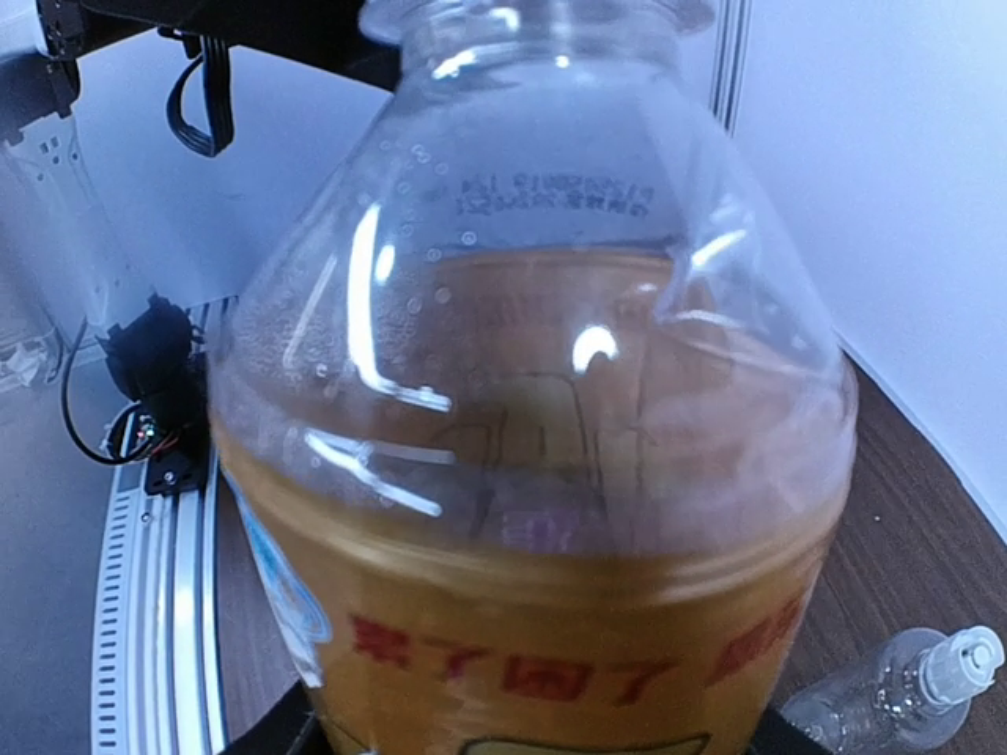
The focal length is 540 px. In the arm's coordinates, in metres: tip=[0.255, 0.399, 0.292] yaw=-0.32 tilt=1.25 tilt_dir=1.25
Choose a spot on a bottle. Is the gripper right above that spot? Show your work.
Bottle: pixel (921, 677)
Going straight down, the gripper lands: below the image
Error right in the image ≈ 0.187 m
Error up in the image ≈ -0.002 m
Image right, in the arm's axes = (cos(yaw), sin(yaw)) = (cos(-0.32), sin(-0.32)) = (0.949, -0.315)
Image up, in the arm's axes = (-sin(yaw), cos(yaw)) = (0.315, 0.949)
Move = error right × image right + error up × image up = 0.187 × (0.949, -0.315) + (-0.002) × (0.315, 0.949) = (0.177, -0.061) m
Goal = tip + move = (0.255, 0.399) + (0.177, -0.061) = (0.432, 0.338) m
Length of the move = √(0.177² + (-0.061)²) = 0.187 m
Lined up (within 0.02 m)? 0.187 ≥ 0.02, so no
